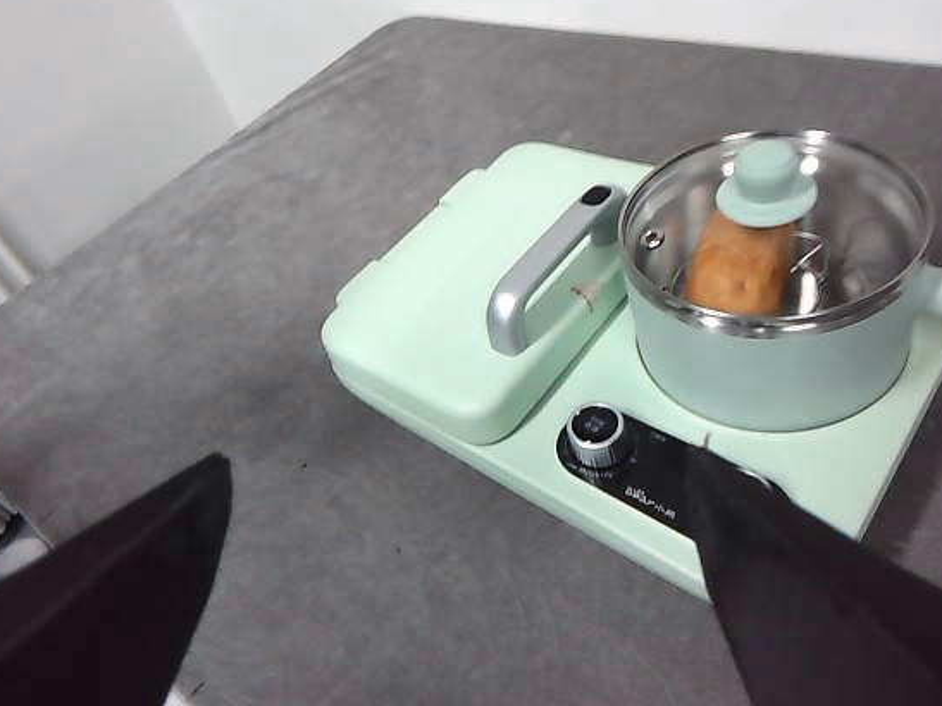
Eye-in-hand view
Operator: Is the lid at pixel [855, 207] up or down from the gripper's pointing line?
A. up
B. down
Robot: B. down
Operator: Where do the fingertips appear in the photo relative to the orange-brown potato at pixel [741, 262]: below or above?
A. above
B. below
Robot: B. below
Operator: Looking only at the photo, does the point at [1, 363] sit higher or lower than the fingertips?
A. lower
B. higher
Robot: B. higher
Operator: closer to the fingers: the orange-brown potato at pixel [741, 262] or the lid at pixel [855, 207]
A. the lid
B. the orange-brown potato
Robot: B. the orange-brown potato
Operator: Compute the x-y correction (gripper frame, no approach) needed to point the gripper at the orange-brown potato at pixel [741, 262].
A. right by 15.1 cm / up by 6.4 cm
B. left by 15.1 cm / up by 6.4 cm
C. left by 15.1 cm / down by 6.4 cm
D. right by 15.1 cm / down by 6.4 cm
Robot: D. right by 15.1 cm / down by 6.4 cm
